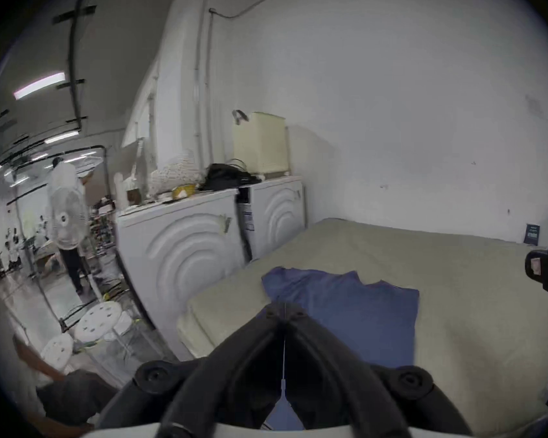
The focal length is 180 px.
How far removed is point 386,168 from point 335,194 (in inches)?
16.78

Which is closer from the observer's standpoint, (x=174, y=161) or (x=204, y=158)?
(x=174, y=161)

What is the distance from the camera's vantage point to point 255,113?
1.113m

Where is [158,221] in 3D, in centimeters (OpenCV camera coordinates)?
(-42.2, 0.7, 58.8)

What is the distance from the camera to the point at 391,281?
53.3 cm

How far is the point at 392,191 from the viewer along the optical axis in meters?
1.058

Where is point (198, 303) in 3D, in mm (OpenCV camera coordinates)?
(-272, 297, 577)

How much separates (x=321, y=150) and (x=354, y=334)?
1259mm

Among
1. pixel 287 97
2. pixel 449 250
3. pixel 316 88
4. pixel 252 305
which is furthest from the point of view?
pixel 287 97

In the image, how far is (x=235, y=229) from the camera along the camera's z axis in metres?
0.892

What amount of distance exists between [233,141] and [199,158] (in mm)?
491

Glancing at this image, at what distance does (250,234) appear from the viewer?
1011 millimetres

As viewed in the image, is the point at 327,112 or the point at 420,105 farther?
the point at 327,112

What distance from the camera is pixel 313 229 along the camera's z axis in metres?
1.164

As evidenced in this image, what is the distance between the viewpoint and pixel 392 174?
1026mm

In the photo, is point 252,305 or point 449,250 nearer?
point 252,305

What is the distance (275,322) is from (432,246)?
1024 millimetres

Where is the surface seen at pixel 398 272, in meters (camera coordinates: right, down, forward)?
(0.467, 0.202, 0.570)

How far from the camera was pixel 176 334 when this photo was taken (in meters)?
0.619

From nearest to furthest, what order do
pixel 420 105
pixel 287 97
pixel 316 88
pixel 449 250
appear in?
1. pixel 449 250
2. pixel 420 105
3. pixel 316 88
4. pixel 287 97

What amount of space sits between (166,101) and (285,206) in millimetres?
1701

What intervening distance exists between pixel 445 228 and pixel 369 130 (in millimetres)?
840

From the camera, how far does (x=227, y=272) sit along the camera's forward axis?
0.861m
